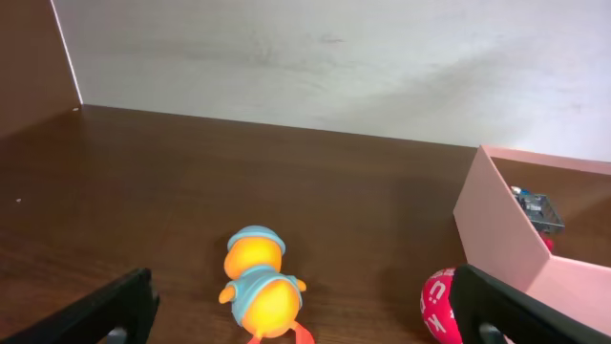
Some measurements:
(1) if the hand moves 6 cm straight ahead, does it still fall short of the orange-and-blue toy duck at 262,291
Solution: yes
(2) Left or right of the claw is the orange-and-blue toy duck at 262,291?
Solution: left
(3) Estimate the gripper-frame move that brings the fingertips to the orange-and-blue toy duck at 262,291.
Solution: left by 3.5 cm, down by 11.8 cm and forward by 10.6 cm
